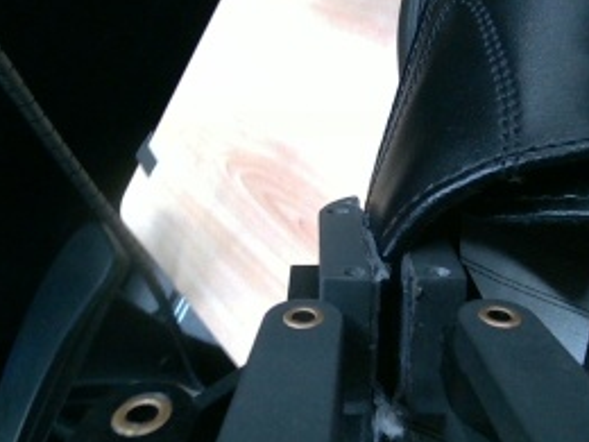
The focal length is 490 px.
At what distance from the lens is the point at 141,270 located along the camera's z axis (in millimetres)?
526

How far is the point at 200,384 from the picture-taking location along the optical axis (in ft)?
1.856

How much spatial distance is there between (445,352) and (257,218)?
0.357m

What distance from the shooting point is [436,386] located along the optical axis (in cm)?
8.2

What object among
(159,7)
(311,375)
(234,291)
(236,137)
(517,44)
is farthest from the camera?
(159,7)

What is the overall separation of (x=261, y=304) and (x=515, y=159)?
0.341 meters

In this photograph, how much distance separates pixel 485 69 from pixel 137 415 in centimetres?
7.7

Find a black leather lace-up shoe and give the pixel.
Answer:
(558, 78)

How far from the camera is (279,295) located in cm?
39.0

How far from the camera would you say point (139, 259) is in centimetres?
53.0

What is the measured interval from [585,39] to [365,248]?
0.053m

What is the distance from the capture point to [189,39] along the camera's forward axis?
603 millimetres

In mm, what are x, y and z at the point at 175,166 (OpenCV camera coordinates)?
(-124, -58, 531)

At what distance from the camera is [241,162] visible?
460 mm

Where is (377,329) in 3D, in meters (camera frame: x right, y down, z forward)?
(0.014, 0.018, 0.082)

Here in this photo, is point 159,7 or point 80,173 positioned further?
point 159,7

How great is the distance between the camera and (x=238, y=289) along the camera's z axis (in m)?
0.424

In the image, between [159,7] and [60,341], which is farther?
[159,7]
